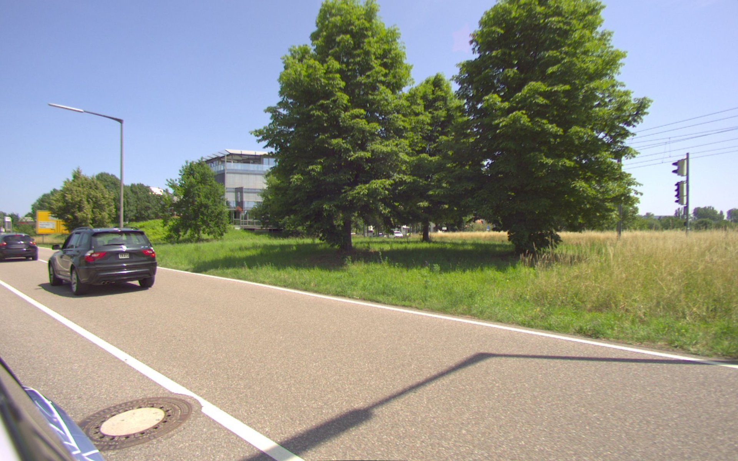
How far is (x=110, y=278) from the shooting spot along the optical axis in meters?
8.24

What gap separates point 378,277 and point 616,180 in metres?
8.81

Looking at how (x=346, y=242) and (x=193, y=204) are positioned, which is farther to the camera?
(x=193, y=204)

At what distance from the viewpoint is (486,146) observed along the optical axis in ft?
48.2

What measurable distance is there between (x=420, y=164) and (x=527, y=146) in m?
3.96

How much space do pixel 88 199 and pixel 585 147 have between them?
192 feet

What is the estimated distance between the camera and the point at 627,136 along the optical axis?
12.6 m

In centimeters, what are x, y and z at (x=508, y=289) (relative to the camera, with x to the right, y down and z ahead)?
(342, 138, 903)

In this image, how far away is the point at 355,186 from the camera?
15453mm

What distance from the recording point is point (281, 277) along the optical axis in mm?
12096

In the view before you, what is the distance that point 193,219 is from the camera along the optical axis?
44406mm

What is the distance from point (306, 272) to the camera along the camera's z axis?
12.7 m

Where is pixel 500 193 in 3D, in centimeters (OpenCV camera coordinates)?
(480, -120, 1344)

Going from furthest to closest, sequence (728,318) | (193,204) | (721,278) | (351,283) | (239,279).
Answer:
(193,204) > (239,279) > (351,283) > (721,278) > (728,318)

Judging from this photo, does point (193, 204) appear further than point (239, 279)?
Yes

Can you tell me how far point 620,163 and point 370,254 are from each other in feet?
31.8

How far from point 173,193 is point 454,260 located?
123ft

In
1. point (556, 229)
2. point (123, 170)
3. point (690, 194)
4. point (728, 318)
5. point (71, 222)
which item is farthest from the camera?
point (71, 222)

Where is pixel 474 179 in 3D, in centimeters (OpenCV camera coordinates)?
(430, -187, 1491)

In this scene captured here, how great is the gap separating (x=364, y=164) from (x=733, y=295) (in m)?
10.6

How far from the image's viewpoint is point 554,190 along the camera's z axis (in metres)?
13.7

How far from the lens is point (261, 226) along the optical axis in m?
70.9
